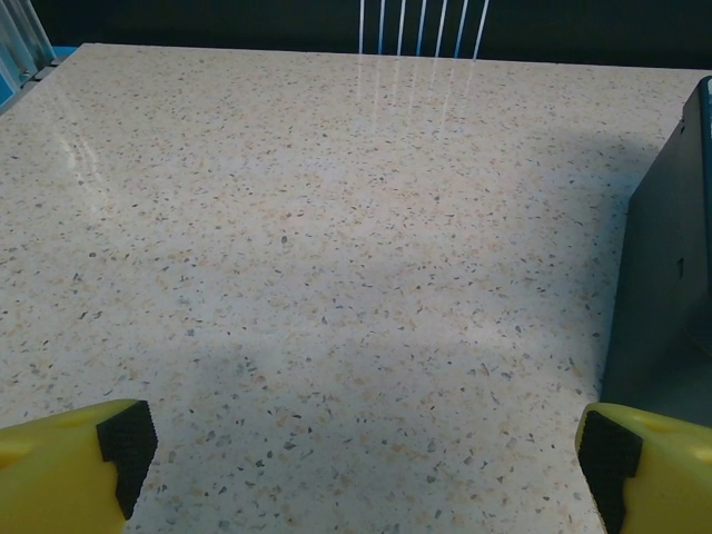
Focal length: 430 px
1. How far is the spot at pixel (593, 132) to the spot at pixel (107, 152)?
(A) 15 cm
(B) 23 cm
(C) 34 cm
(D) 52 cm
(C)
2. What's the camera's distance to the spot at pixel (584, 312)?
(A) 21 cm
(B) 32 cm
(A)
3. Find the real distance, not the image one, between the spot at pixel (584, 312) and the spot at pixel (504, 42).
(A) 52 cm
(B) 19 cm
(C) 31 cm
(C)
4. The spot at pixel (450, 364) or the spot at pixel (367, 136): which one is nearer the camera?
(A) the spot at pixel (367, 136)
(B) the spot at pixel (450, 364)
(B)
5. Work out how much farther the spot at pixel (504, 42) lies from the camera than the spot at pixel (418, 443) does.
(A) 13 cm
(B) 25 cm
(B)
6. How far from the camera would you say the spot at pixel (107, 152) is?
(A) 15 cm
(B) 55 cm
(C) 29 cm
(C)
